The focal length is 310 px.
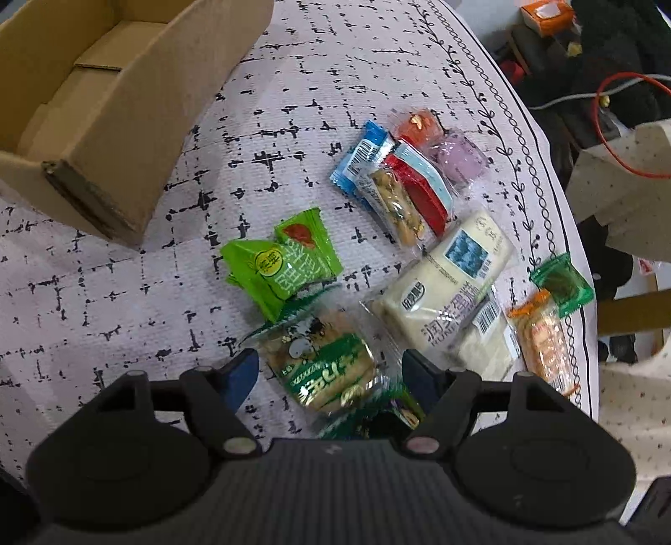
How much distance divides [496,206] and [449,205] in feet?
0.22

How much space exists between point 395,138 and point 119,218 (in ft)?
0.56

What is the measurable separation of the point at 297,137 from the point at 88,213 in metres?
0.13

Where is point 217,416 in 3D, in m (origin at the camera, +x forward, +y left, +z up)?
(0.069, 0.029, -0.035)

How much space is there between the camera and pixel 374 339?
17.6cm

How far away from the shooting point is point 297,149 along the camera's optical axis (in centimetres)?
18.1

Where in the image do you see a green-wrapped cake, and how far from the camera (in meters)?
(323, 369), 0.147 meters

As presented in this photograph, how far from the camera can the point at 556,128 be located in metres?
0.50

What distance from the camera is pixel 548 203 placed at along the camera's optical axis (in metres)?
0.24

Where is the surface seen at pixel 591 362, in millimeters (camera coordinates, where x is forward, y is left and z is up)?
(242, -282, -90)

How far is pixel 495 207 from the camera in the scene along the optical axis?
0.746ft

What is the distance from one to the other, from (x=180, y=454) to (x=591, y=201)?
727 millimetres

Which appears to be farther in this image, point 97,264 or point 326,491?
point 97,264

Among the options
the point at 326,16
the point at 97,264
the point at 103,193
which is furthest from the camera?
the point at 326,16

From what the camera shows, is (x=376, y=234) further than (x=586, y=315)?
No

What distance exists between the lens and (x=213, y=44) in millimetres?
118

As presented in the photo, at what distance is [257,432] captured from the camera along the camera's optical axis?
0.15 metres

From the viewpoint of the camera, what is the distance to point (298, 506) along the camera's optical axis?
1.68 inches
